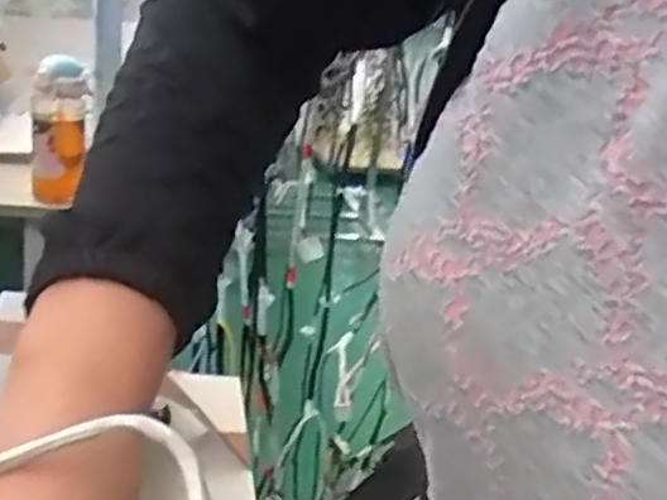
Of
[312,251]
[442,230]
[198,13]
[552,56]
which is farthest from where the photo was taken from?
[312,251]

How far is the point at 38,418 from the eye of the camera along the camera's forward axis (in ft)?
0.881

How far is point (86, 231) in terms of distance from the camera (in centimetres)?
30.6

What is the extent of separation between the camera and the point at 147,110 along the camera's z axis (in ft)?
1.119

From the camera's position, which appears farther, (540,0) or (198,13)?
(198,13)

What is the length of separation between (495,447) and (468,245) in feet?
0.178

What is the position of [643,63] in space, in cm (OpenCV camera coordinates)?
(6.5, -4.0, 19.7)

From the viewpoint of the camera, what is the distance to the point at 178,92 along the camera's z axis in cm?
34.5

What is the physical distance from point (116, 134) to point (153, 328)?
0.097 m

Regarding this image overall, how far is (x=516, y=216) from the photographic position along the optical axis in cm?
21.5

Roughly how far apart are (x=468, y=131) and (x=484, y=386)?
0.219 feet

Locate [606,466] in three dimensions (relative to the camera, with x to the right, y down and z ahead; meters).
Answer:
(0.060, 0.049, 0.200)

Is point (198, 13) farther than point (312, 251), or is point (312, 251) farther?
point (312, 251)

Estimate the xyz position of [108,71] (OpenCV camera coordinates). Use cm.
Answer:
(-23.9, -18.9, 83.6)

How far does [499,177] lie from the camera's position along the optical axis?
0.219m

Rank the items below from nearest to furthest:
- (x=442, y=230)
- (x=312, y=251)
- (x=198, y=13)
(x=442, y=230), (x=198, y=13), (x=312, y=251)

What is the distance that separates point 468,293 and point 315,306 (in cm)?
72.7

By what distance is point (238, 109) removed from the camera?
1.142 ft

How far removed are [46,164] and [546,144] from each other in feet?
3.311

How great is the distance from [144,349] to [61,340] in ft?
0.100

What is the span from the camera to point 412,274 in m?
0.241

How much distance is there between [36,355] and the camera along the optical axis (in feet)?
0.906
